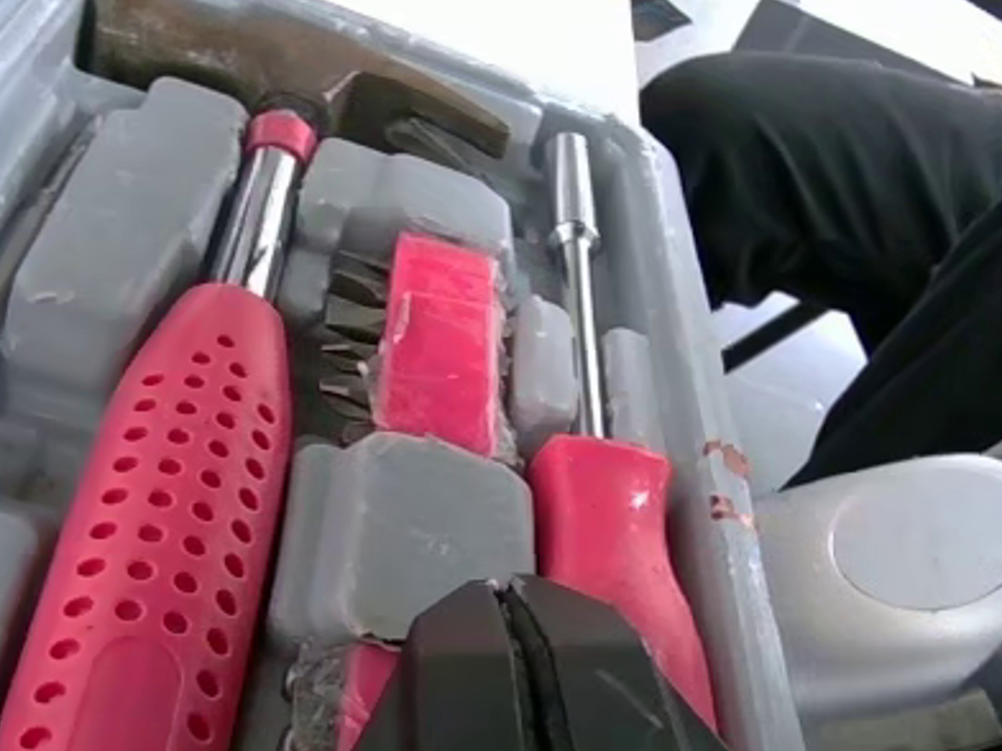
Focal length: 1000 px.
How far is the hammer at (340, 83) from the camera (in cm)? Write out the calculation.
Real size ≈ 7.6 cm
Edges: (89, 19), (508, 127)
Size in the image = sqrt((508 - 89)^2 + (127 - 19)^2) = 433 px
Distance = focal length * real size / size in the image = 1000 * 7.6 / 433 = 17.6 cm
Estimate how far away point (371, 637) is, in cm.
10.3
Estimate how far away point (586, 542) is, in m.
0.120
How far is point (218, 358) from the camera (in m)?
0.119
